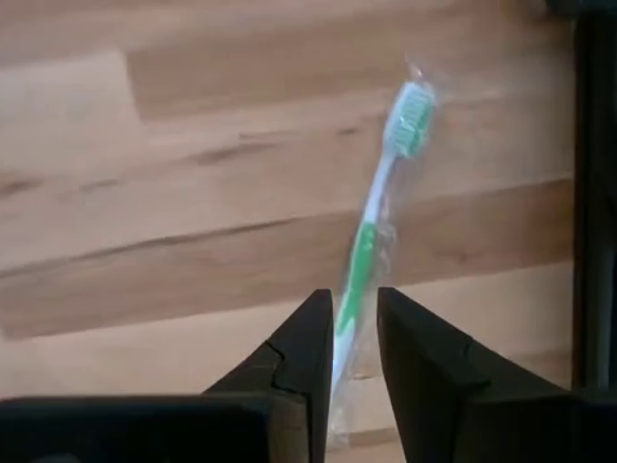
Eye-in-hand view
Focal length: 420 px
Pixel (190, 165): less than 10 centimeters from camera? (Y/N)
N
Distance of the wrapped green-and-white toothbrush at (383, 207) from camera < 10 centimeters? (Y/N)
N
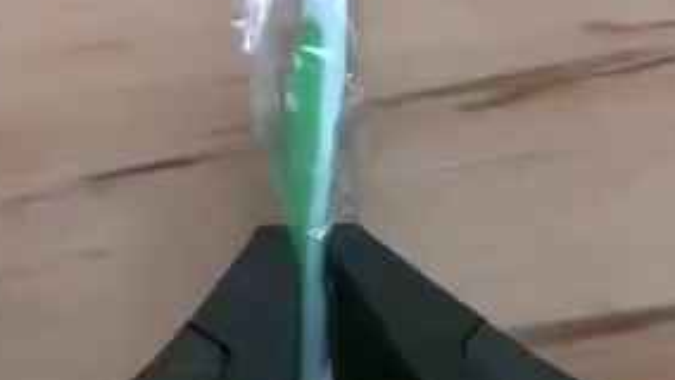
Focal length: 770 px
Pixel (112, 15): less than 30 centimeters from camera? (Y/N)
Y
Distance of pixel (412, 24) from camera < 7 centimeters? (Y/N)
N
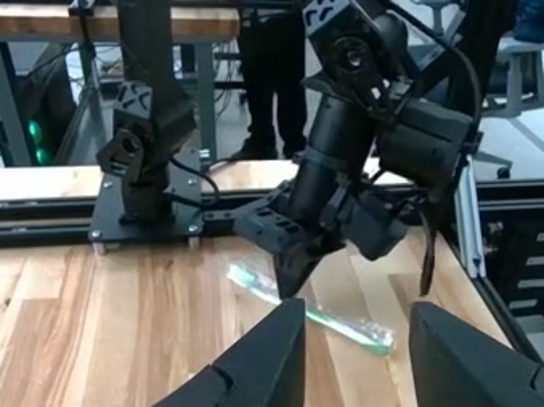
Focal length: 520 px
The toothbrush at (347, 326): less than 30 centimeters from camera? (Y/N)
N
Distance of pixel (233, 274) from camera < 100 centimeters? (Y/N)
Y
